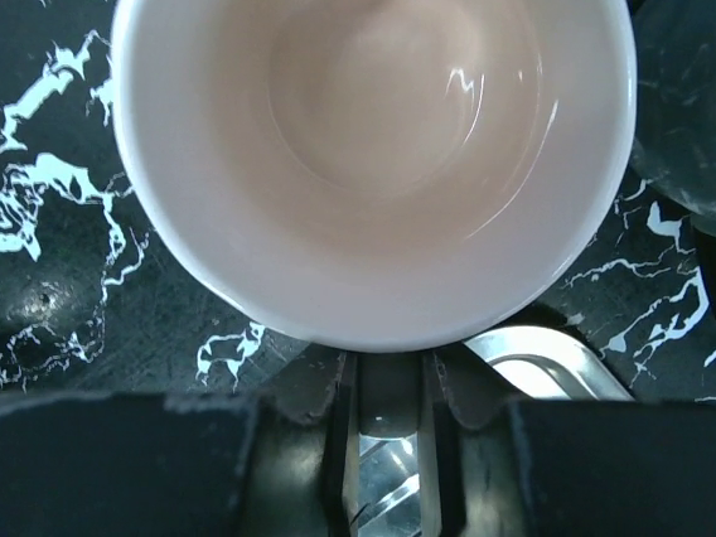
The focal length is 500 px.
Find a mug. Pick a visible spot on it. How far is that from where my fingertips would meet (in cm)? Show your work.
Where the fingertips would meet: at (389, 304), depth: about 14.9 cm
Mug: at (375, 127), depth: about 13.9 cm
Forward = object depth - fingertip depth = 13.9 - 14.9 = -1.0 cm
Right of the fingertips: about -0.4 cm
Down from the fingertips: about -5.1 cm
Distance = sqrt(forward^2 + right^2 + down^2) = sqrt((-1.0)^2 + (-0.4)^2 + (-5.1)^2) = 5.2 cm
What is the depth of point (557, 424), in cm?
3.3
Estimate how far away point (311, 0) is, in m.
0.12
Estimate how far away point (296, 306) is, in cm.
9.5
